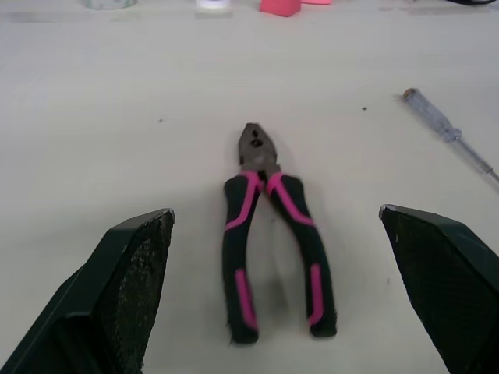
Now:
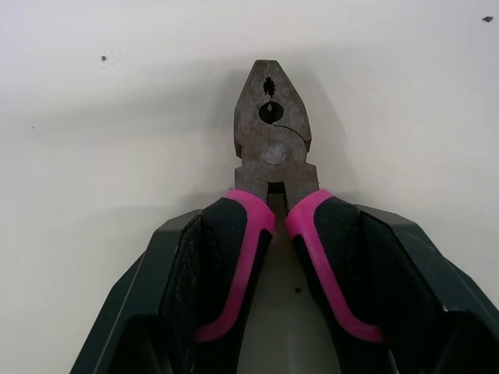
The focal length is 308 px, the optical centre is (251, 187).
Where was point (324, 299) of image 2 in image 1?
[277, 196]
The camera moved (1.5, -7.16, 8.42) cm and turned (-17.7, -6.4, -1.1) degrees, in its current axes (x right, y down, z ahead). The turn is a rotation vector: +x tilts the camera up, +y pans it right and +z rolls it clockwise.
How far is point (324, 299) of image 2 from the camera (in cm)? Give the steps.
Match in image 1: (277, 196)
Lens distortion: small
Corrected for the turn = (277, 196) rotated by (17.7, 6.4, 1.1) degrees = (315, 99)
Parallax in y = 99 − 299 = -200 px
Pixels from centre = 99 − 187 = -88 px
Depth = (focal length × move down − pixels from centre × move ahead) / parallax = (308 × (-7.16) − (-88) × 8.42) / (-200) = (-2205.28 − (-740.96)) / (-200) = -1464.32 / (-200) = 7.3 cm
